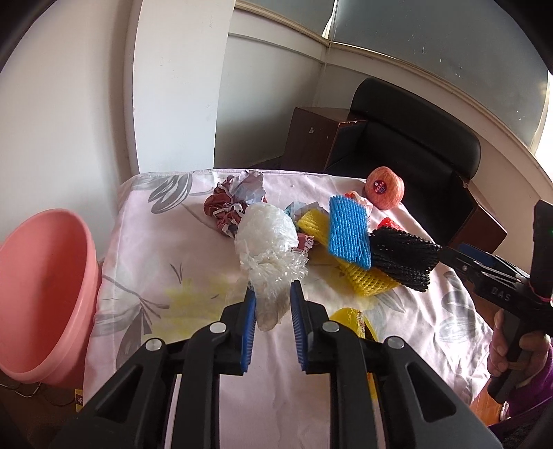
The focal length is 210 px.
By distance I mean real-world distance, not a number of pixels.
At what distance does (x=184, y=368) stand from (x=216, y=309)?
13.3 cm

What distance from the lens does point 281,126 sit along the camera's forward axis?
125.4 cm

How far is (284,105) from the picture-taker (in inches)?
44.86

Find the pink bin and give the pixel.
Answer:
(42, 293)

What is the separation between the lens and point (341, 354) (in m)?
0.06

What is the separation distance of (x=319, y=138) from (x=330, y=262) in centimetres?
57.2

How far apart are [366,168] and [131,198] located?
38.80 inches

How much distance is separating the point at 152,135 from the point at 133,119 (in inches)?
3.06

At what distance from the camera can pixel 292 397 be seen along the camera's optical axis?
0.443 ft

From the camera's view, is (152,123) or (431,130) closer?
(152,123)

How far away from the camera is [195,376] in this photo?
5.2 cm

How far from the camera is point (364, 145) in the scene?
0.97 metres

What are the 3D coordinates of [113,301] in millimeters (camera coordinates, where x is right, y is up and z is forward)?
(-151, -63, 148)

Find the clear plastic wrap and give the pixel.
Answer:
(272, 276)

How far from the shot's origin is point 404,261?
228 millimetres

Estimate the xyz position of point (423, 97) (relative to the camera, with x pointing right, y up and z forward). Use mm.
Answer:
(853, 787, 804)

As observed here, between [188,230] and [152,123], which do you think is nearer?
[188,230]

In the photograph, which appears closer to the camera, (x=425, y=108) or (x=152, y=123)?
(x=152, y=123)

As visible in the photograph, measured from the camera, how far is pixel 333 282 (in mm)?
232
